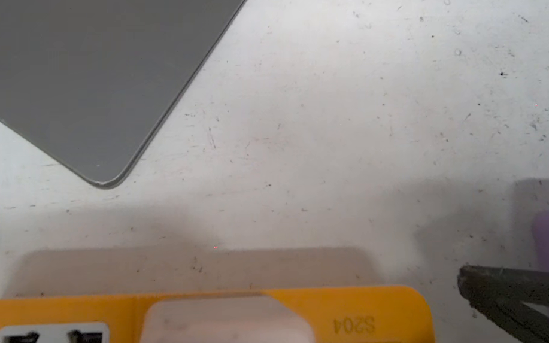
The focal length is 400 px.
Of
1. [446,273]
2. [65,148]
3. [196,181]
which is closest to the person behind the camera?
[65,148]

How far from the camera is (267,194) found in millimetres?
177

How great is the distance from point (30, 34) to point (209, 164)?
0.092 meters

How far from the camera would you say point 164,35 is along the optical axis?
0.561ft

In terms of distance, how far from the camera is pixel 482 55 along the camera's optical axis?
22.5cm

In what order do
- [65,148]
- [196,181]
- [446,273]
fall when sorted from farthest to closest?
1. [446,273]
2. [196,181]
3. [65,148]

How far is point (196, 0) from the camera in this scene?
17.9cm

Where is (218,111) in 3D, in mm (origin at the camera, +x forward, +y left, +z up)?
(180, 26, 26)

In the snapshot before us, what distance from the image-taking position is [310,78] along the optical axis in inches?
7.71

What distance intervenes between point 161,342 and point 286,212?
0.097 meters

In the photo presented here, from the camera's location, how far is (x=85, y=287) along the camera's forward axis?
0.149 metres

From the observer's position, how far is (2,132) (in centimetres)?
15.3

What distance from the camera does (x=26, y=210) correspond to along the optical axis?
149 millimetres

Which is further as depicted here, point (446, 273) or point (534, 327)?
point (446, 273)

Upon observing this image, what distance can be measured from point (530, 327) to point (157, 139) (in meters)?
0.150

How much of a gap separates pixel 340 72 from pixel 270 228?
3.17 inches

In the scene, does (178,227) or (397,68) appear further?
(397,68)

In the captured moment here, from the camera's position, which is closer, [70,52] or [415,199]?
[70,52]

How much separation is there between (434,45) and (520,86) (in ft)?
0.160

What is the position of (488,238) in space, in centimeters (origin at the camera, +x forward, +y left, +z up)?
(20.0, -9.5, -2.8)

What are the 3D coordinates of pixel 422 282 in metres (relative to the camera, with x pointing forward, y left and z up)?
(0.187, -0.062, -0.044)

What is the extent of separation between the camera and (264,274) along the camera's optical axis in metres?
0.169

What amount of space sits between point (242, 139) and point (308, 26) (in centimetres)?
6.7
